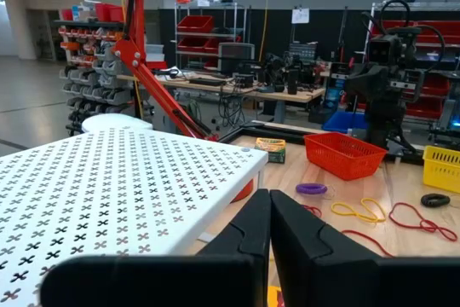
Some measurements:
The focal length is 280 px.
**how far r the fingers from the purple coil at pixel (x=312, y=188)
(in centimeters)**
About 41.8cm.

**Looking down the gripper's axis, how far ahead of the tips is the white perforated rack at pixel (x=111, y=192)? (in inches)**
About 3.6in.

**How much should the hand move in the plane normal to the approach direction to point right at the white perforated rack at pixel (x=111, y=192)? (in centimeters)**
11.2cm to the left; 4.2cm down.

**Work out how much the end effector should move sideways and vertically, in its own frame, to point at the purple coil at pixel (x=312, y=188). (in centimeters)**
11.2cm to the right; 17.6cm down.

